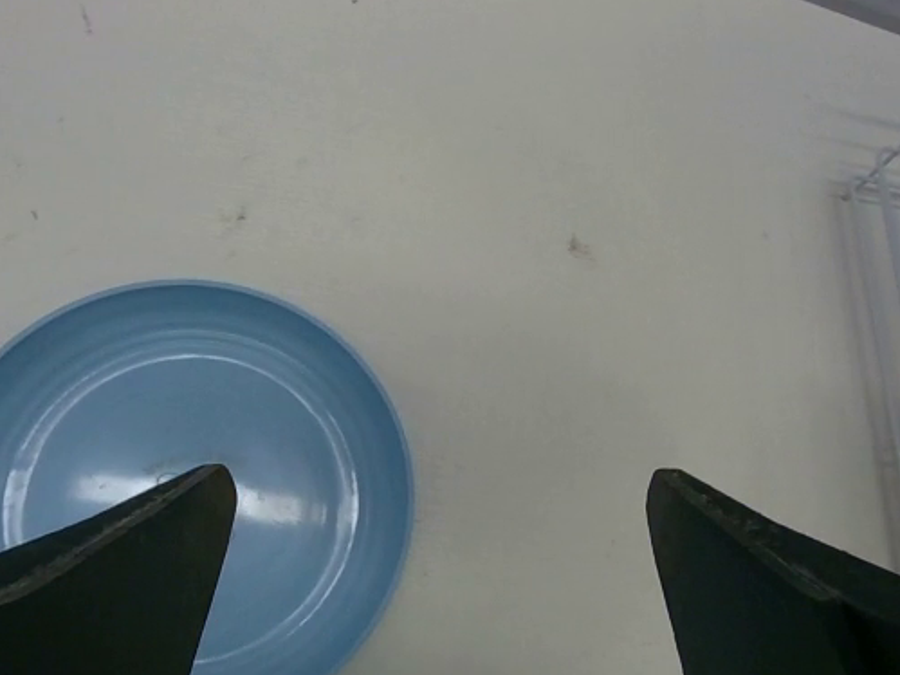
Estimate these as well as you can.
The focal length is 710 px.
The left/right gap between the gripper fingers and the blue plate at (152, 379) measures 0.14 m to the left.
Moving straight along its axis, the tool tip reaches the level of the blue plate after 0.13 m.
